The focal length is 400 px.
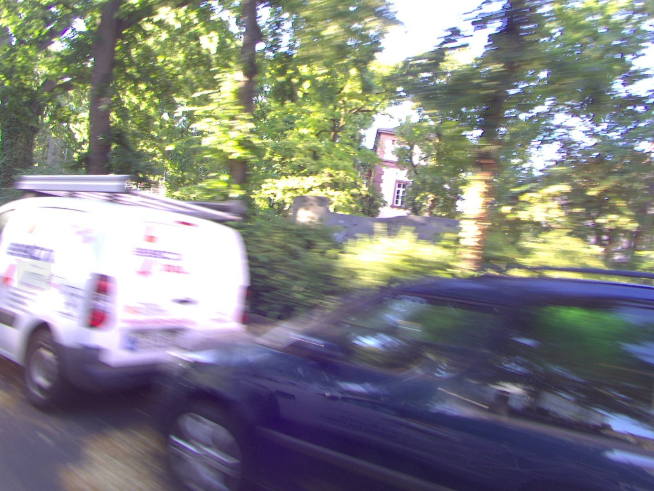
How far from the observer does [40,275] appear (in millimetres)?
3624

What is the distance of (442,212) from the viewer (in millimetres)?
24335

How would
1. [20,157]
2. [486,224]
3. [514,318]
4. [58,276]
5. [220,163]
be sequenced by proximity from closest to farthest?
[514,318]
[58,276]
[486,224]
[220,163]
[20,157]

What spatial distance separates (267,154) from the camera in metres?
8.98

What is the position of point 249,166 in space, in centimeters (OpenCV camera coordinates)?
(-158, -156, 845)

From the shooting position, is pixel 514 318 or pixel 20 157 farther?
pixel 20 157

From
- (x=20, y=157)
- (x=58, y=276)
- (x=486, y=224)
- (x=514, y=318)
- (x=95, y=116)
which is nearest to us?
(x=514, y=318)

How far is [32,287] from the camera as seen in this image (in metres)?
3.64

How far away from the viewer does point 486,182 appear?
21.5ft

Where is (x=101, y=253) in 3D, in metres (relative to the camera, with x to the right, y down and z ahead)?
(-1.80, 0.06, 3.29)

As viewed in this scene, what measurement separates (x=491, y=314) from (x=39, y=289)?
12.1ft

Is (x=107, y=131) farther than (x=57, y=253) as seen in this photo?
Yes

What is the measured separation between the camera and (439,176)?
799 centimetres

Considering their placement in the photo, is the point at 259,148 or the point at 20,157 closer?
the point at 259,148

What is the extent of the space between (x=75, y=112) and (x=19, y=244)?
10972 mm

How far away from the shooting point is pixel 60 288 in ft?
11.2

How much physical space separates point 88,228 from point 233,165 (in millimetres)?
5238

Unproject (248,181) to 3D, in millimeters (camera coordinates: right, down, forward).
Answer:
(-1652, -1295, 8616)

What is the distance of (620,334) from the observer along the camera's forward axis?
5.58 ft

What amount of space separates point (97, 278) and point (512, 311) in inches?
117

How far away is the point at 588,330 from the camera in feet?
5.39

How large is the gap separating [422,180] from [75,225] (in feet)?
65.4

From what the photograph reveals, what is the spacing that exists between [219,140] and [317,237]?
2.58 metres
